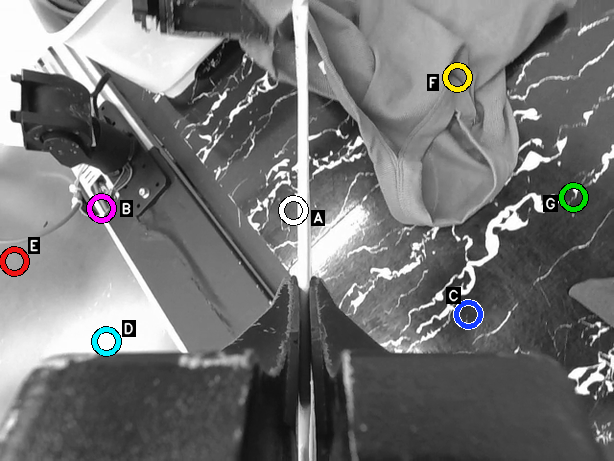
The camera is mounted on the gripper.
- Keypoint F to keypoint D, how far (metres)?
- 0.53 metres
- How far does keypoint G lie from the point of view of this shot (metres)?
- 0.34 metres
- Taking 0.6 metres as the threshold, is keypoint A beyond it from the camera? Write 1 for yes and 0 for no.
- 0
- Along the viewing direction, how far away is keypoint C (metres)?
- 0.35 metres
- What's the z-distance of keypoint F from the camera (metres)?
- 0.36 metres
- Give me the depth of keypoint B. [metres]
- 0.54 metres
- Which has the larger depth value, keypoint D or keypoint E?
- keypoint E
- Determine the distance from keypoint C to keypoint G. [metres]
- 0.14 metres
